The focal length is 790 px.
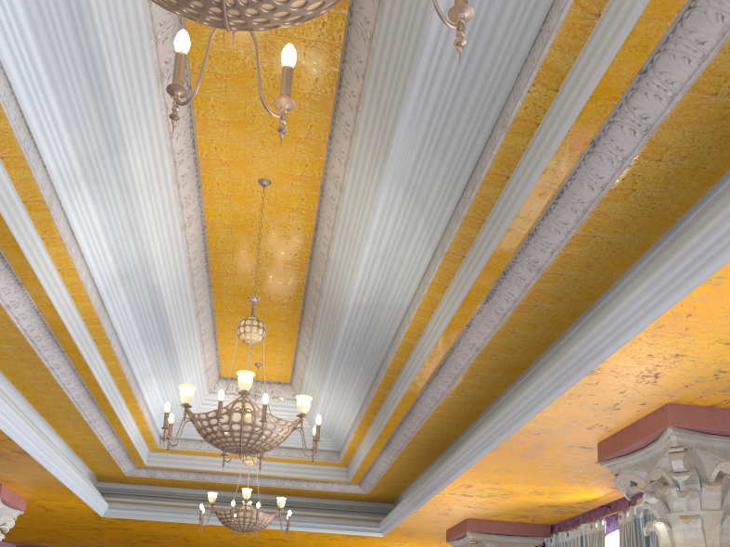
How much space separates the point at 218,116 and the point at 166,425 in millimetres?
2033

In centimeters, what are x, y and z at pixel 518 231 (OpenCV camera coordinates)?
(84, -21, 457)

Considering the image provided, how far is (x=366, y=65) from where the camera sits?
4.77 meters

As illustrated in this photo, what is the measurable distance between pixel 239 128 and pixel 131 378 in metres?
3.47

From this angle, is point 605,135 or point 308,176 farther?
point 308,176

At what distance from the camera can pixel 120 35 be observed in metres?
4.38

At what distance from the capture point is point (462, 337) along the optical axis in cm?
588

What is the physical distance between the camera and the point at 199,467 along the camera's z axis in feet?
34.4

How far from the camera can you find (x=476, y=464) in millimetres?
6763

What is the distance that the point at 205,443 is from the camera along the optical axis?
10483 mm

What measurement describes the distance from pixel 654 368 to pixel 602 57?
184cm

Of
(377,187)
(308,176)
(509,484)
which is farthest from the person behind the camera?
(509,484)

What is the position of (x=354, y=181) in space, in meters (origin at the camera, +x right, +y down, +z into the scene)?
(-0.07, -0.58, 5.59)

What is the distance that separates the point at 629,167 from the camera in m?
3.83

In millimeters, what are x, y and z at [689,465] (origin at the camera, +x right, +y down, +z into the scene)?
(2079, 1213, 4998)

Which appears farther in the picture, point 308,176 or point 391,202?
point 308,176

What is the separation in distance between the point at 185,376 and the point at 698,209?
6102 mm

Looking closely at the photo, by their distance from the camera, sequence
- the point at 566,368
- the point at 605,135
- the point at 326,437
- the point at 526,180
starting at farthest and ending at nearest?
the point at 326,437 > the point at 566,368 > the point at 526,180 > the point at 605,135

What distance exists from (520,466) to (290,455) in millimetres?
4568

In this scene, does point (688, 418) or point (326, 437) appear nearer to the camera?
point (688, 418)

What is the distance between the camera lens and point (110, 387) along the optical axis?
7786 mm

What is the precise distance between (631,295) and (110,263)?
3.93 m

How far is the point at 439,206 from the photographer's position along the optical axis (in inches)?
206
